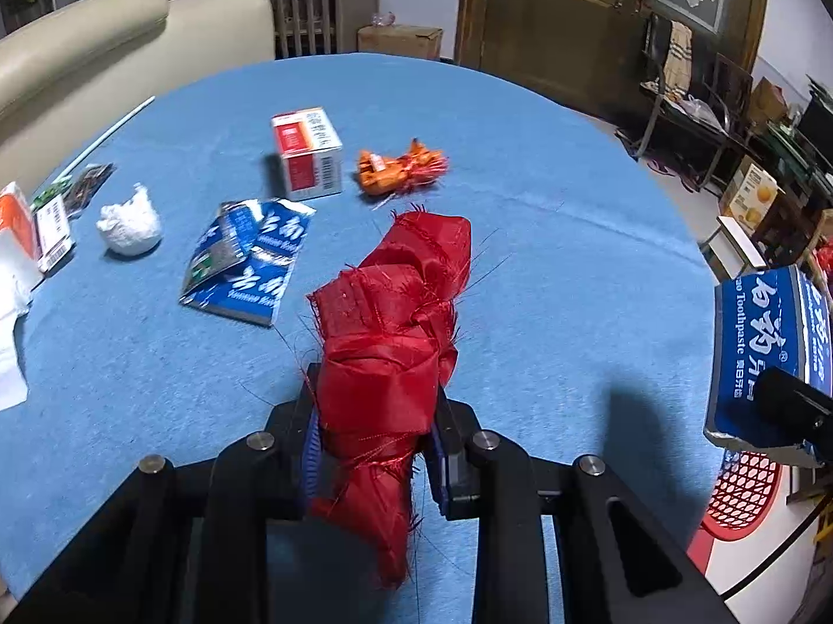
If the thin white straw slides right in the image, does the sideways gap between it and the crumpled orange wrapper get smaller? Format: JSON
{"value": "yes"}
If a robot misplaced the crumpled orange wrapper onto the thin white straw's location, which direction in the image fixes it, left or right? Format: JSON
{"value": "right"}
